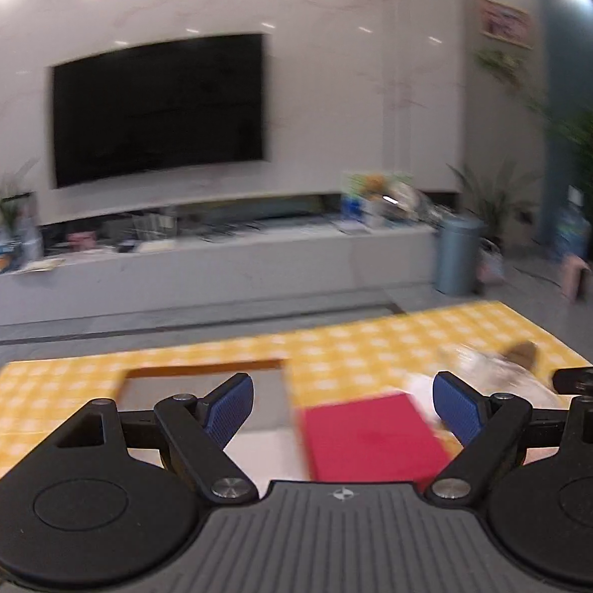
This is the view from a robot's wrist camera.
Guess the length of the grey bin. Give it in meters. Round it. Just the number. 0.4
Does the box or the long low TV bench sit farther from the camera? long low TV bench
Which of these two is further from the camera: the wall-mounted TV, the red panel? wall-mounted TV
